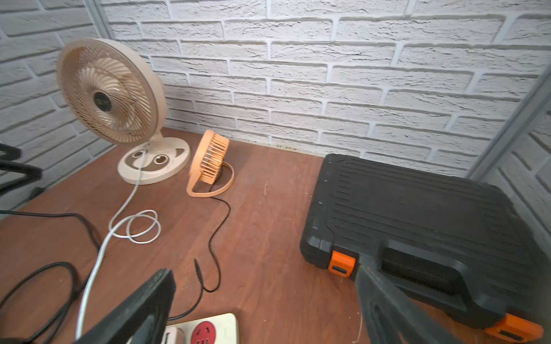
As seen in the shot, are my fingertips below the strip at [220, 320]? No
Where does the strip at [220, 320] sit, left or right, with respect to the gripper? Left
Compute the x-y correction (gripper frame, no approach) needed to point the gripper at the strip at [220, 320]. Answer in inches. 3 inches left, then 9 inches down
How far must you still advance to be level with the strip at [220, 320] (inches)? Approximately 4 inches
